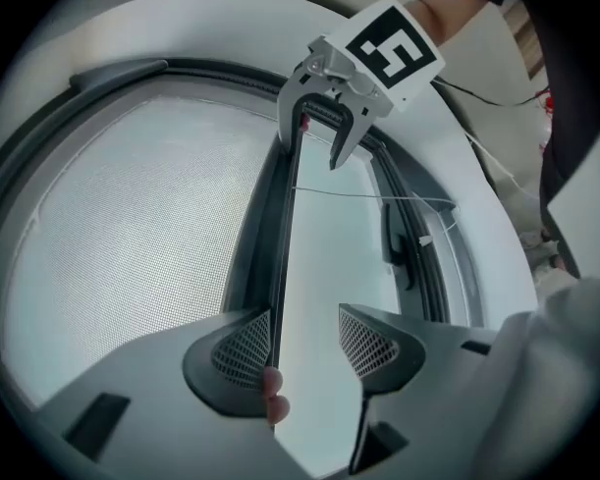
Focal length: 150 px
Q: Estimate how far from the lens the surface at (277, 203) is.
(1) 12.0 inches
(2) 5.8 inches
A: (2) 5.8 inches
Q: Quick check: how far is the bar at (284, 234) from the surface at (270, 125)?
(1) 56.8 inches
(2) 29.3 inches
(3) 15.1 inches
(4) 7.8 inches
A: (3) 15.1 inches
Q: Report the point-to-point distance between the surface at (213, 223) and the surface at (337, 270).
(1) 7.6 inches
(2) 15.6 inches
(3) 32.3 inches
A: (1) 7.6 inches
